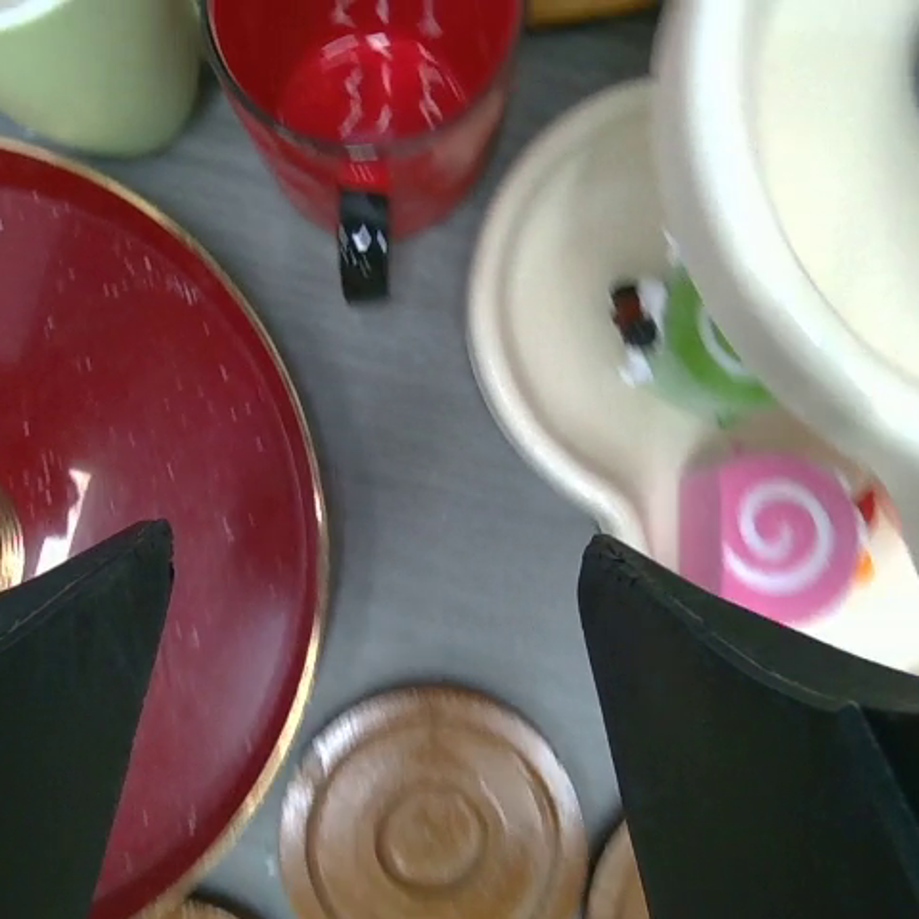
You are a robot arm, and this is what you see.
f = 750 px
State which way the red tray at (18, 372) must move sideways for it to be horizontally centred in the photo.
Answer:
right
Moving the red glossy mug at (370, 100) toward the red tray at (18, 372): is that a move to the left or to the right in this view?
Answer:
left
which way does the red tray at (18, 372) move in the image to get to the red glossy mug at (370, 100), up or down?
Answer:
up
With a forward move of 10 centimetres, do the fingertips end up beyond where they'd be level with the red glossy mug at (370, 100)?
Answer:
no
